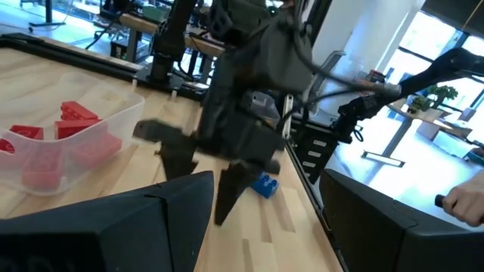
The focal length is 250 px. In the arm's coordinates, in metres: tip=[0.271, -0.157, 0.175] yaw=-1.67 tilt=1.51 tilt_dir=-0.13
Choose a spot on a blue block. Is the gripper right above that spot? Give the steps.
Blue block: pixel (265, 186)
Where the gripper would land: below the picture
Gap right in the picture ≈ 0.088 m
Gap up in the picture ≈ 0.259 m
Picture right, in the arm's axes = (cos(yaw), sin(yaw)) = (cos(-1.67), sin(-1.67)) = (-0.099, -0.995)
Picture up, in the arm's axes = (-sin(yaw), cos(yaw)) = (0.995, -0.099)
Move = gap right × picture right + gap up × picture up = 0.088 × (-0.099, -0.995) + 0.259 × (0.995, -0.099) = (0.249, -0.113) m
Goal = tip + move = (0.271, -0.157) + (0.249, -0.113) = (0.520, -0.270) m
Distance to move = √(0.249² + (-0.113)²) = 0.273 m
Lined up (within 0.02 m)? 0.273 ≥ 0.02, so no
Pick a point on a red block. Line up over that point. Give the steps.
Red block: pixel (93, 152)
Where the gripper would land: below the picture
Gap right in the picture ≈ -0.165 m
Gap up in the picture ≈ 0.192 m
Picture right, in the arm's axes = (cos(yaw), sin(yaw)) = (cos(-1.67), sin(-1.67)) = (-0.099, -0.995)
Picture up, in the arm's axes = (-sin(yaw), cos(yaw)) = (0.995, -0.099)
Move = gap right × picture right + gap up × picture up = -0.165 × (-0.099, -0.995) + 0.192 × (0.995, -0.099) = (0.207, 0.145) m
Goal = tip + move = (0.271, -0.157) + (0.207, 0.145) = (0.478, -0.012) m
Distance to move = √(0.207² + 0.145²) = 0.253 m
Lined up before the move (within 0.02 m)? 0.253 ≥ 0.02, so no
